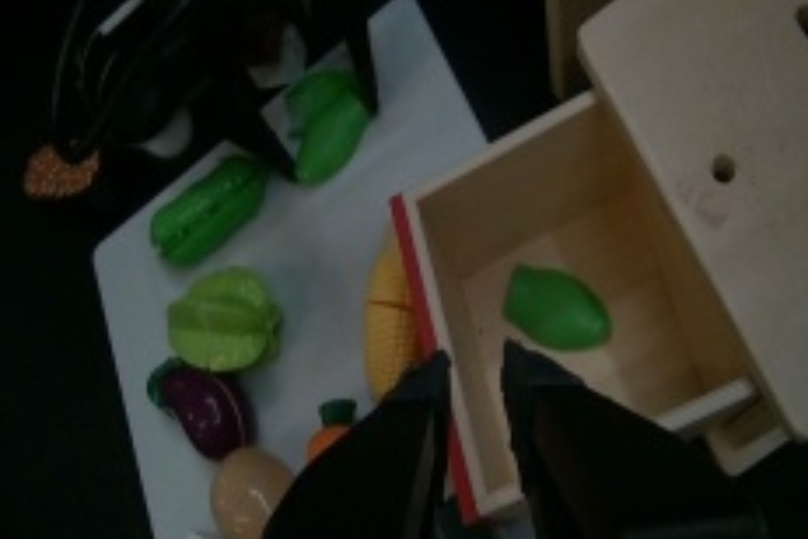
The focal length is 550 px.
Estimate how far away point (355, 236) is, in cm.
34.7
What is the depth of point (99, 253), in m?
0.390
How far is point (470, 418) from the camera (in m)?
0.226
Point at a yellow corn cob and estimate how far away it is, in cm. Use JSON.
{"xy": [390, 327], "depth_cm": 29.0}
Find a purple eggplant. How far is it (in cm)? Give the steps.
Pixel: (215, 414)
Endpoints: (167, 361), (243, 443)
Size in the image = √((243 − 167)² + (443 − 361)²) = 112 px
Real size ≈ 6.3 cm
Depth = focal length × real size ÷ size in the image = 550 × 6.3 ÷ 112 = 30.9 cm
